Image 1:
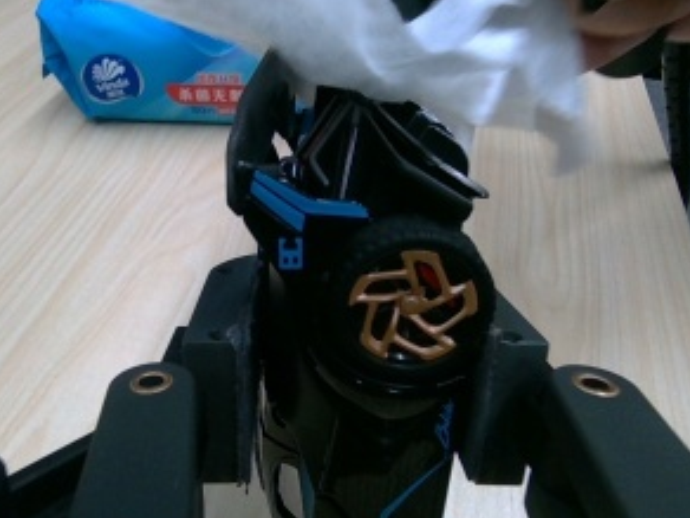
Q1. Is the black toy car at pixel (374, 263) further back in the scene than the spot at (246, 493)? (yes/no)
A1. no

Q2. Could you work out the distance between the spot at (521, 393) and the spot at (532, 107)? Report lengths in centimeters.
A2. 8.3

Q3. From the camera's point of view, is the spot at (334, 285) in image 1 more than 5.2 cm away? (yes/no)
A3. yes

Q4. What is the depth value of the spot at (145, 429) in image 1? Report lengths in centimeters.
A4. 5.9

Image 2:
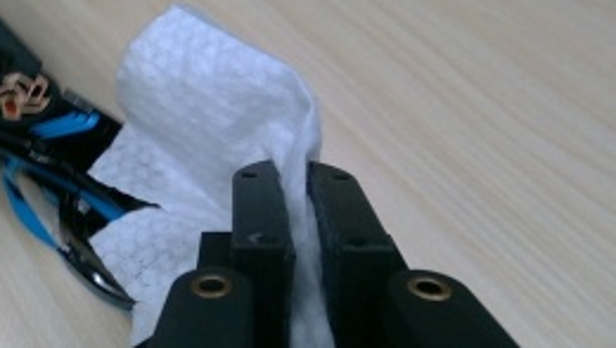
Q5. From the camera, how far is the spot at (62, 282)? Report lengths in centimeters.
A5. 17.2

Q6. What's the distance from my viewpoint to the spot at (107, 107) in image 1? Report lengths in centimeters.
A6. 29.3

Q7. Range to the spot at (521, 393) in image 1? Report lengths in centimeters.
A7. 7.8

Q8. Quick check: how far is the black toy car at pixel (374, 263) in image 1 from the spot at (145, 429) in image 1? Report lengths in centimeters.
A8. 3.8

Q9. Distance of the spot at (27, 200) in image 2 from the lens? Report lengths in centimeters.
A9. 17.4

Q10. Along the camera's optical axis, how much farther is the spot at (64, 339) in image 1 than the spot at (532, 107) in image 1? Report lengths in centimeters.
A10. 7.4

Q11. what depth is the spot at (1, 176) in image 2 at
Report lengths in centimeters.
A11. 18.8

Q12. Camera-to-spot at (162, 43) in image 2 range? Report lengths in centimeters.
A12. 11.8

